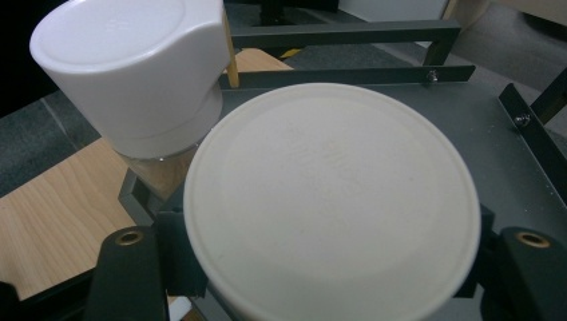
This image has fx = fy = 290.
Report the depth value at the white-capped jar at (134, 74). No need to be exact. 9 centimetres
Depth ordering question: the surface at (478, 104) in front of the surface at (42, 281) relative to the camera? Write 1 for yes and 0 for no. 1
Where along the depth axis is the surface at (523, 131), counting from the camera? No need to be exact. 22 centimetres
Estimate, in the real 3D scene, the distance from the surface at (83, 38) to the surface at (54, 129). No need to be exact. 146 centimetres
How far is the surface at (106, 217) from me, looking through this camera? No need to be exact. 33 centimetres
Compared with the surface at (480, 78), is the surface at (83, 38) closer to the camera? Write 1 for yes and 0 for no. 1
